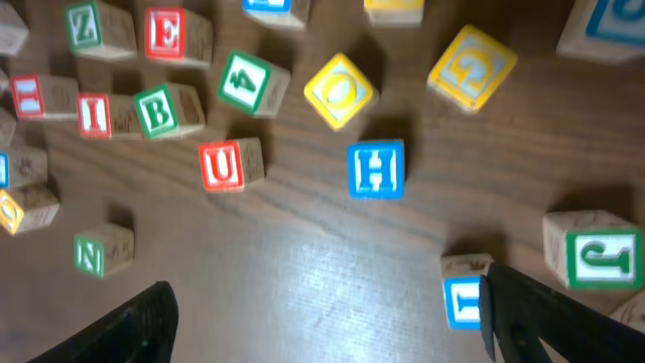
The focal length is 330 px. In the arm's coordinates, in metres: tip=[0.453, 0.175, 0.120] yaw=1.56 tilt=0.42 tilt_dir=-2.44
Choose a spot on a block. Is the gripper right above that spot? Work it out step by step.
Block: pixel (592, 240)
Spot straight below the gripper: (374, 211)
Error right in the picture: about 0.109 m
Error up in the picture: about -0.001 m
Picture right, in the arm's axes = (cos(yaw), sin(yaw)) = (cos(1.56), sin(1.56)) = (0.011, 1.000)
Picture up, in the arm's axes = (-sin(yaw), cos(yaw)) = (-1.000, 0.011)
Move = error right * picture right + error up * picture up = 0.109 * (0.011, 1.000) + (-0.001) * (-1.000, 0.011) = (0.002, 0.109) m
Target = tip + move = (0.453, 0.175) + (0.002, 0.109) = (0.455, 0.284) m
Length of the move = sqrt(0.002^2 + 0.109^2) = 0.109 m
Lined up (within 0.02 m)? 0.109 >= 0.02, so no
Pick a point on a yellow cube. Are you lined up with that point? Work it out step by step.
Yellow cube: pixel (476, 65)
Spot straight below the gripper: (374, 211)
Error right in the picture: about 0.051 m
Error up in the picture: about 0.083 m
Picture right, in the arm's axes = (cos(yaw), sin(yaw)) = (cos(1.56), sin(1.56)) = (0.011, 1.000)
Picture up, in the arm's axes = (-sin(yaw), cos(yaw)) = (-1.000, 0.011)
Move = error right * picture right + error up * picture up = 0.051 * (0.011, 1.000) + 0.083 * (-1.000, 0.011) = (-0.082, 0.052) m
Target = tip + move = (0.453, 0.175) + (-0.082, 0.052) = (0.371, 0.227) m
Length of the move = sqrt((-0.082)^2 + 0.052^2) = 0.097 m
Lined up (within 0.02 m)? 0.097 >= 0.02, so no
